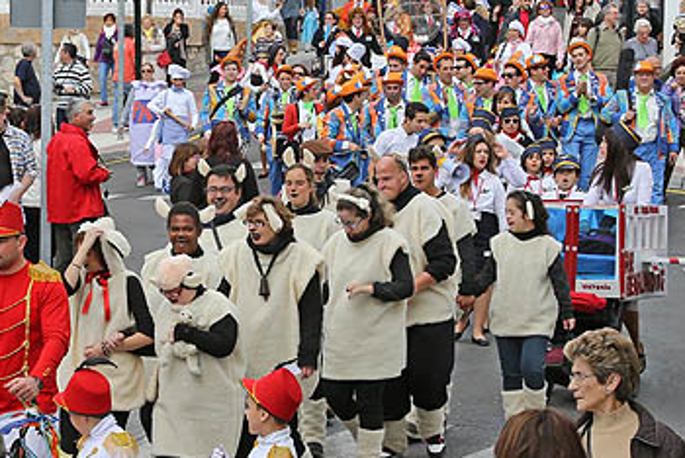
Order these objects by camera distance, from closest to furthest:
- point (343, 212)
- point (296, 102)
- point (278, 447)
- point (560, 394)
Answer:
point (278, 447), point (343, 212), point (560, 394), point (296, 102)

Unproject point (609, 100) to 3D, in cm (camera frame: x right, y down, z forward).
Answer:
(285, -137, 2156)

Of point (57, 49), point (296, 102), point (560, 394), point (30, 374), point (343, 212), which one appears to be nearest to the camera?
point (30, 374)

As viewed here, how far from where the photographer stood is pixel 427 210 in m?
12.2

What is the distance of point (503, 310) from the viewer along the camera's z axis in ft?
39.8

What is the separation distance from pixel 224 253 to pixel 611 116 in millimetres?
10778

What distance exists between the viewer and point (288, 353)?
1096cm

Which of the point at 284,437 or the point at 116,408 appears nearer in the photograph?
the point at 284,437

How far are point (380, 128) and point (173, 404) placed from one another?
425 inches

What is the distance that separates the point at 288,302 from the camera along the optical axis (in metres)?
10.8

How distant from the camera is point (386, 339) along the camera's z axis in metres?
11.4

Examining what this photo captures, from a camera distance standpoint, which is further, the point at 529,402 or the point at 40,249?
the point at 40,249

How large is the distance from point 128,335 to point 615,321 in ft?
15.0

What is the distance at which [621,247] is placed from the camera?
1343cm

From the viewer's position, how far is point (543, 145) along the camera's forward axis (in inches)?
651

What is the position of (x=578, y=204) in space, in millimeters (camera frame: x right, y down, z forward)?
(1594, -167, 13664)

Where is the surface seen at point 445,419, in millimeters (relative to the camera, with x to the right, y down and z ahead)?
(643, 1200, 12632)

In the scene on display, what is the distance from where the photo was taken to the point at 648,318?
17015mm

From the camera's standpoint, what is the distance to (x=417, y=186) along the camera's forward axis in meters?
13.1

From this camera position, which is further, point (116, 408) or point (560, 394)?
point (560, 394)

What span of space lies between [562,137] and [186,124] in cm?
532

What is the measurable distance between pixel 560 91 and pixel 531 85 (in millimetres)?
312

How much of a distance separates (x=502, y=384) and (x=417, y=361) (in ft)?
4.32
